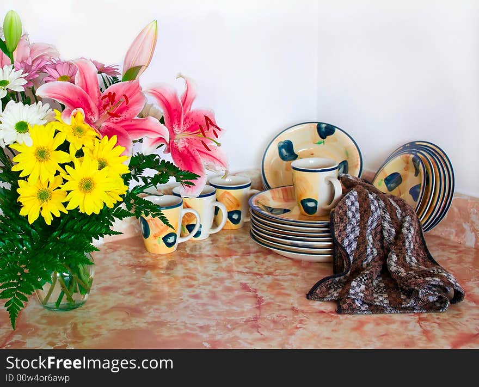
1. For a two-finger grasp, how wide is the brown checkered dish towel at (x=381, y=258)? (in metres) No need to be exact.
0.3
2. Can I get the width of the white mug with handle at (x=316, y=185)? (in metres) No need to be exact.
0.1
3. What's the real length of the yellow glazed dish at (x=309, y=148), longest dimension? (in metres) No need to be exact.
0.2
